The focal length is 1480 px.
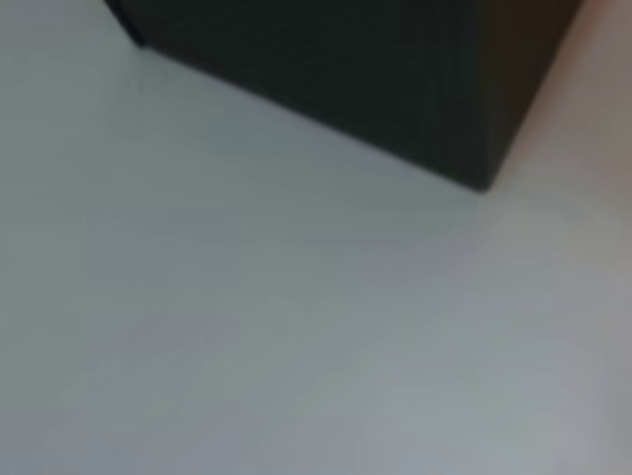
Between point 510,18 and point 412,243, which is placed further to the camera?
point 412,243

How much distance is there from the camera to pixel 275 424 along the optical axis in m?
0.247

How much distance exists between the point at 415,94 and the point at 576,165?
0.157ft

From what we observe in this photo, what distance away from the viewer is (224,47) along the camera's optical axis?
24.3 centimetres

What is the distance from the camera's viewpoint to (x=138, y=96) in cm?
26.7

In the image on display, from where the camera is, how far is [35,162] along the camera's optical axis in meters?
0.265

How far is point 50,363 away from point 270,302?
0.040 meters

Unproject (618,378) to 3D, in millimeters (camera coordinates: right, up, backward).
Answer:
(49, -23, -243)

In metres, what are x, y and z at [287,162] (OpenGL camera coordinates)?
(-0.005, 0.013, -0.260)

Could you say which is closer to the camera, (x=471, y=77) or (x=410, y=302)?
(x=471, y=77)

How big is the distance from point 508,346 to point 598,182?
0.032 metres

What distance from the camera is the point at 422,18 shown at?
187 mm

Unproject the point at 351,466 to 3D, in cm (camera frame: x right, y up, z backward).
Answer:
(0.6, -3.8, -24.4)

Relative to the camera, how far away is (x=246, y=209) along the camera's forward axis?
25.8 centimetres

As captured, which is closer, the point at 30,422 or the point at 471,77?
the point at 471,77

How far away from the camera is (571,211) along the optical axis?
252mm

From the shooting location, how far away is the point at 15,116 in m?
0.269

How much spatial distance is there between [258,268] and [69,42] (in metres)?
0.056

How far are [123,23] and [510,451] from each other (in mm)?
98

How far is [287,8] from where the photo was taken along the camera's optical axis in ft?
0.680
